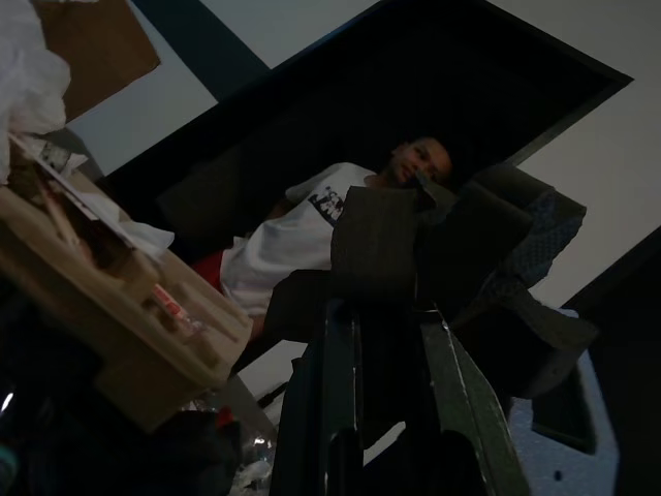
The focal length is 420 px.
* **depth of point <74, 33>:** 444 millimeters
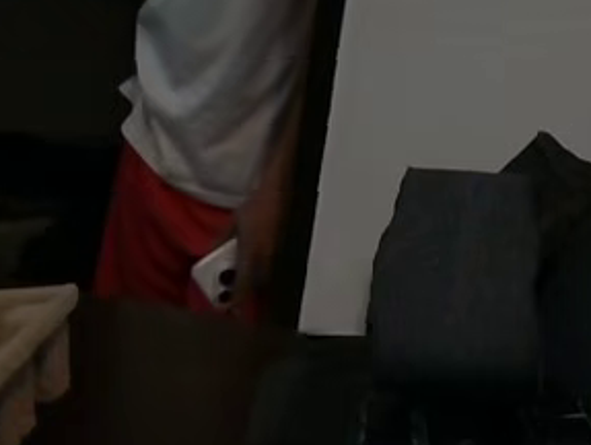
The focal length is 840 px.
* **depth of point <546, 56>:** 856 millimeters
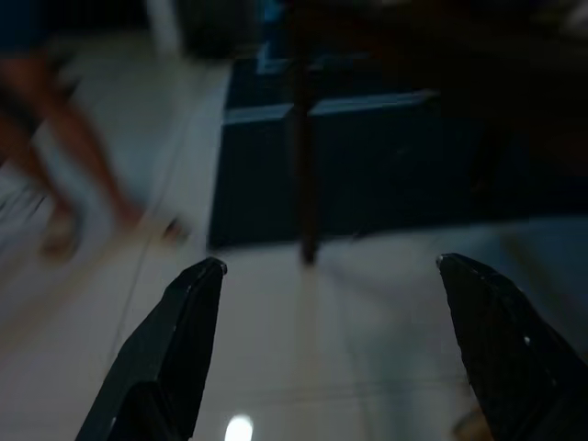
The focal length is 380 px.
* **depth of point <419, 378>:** 830 millimeters
